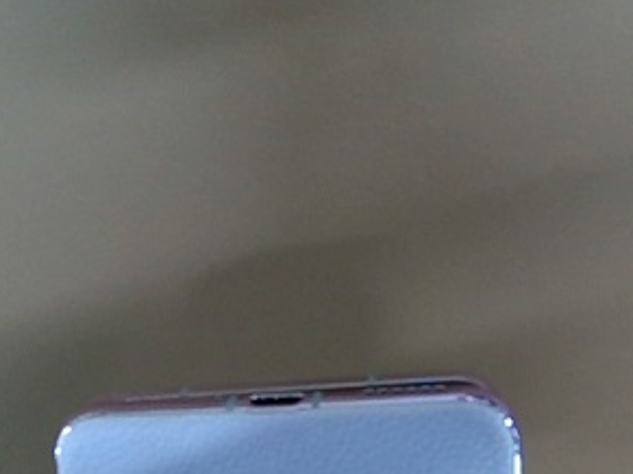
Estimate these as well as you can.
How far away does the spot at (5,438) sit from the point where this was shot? 9.3in.
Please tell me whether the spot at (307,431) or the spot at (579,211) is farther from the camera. The spot at (579,211).
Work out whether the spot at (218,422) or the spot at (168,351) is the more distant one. The spot at (168,351).
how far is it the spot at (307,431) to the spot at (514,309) 4.8in.
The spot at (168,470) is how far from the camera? 5.1in.
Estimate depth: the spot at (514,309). 9.2in.
